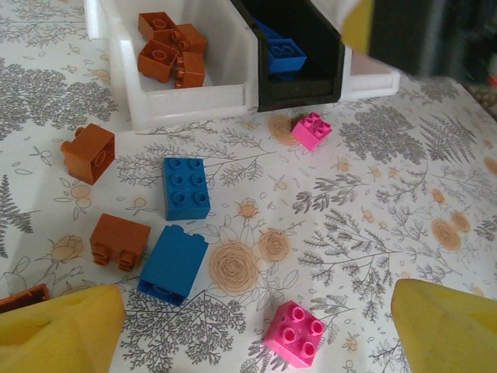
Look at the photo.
Input: If the arm must approach the blue brick located at x=169, y=271 from the side without crossing over the pink brick located at x=293, y=334 in the image, should it come from the left or right?
A. left B. right
Output: A
Input: Suppose someone at the camera is told the blue brick located at x=169, y=271 is leftward of the pink brick located at x=293, y=334. Were they told the truth?
A. no B. yes
Output: B
Input: Does moving the dark brown lego located at x=90, y=153 to the image centre require decreasing its x-coordinate?
A. no B. yes
Output: A
Input: If the photo is trimmed a little at a time from the top, which of the pink brick located at x=293, y=334 or the dark brown lego located at x=90, y=153 gets cut off first?
A. the pink brick B. the dark brown lego
Output: B
Input: With a gradient filter shading the upper part of the frame, which of the pink brick located at x=293, y=334 or the blue brick located at x=169, y=271 receives heavier shading?
A. the blue brick B. the pink brick
Output: A
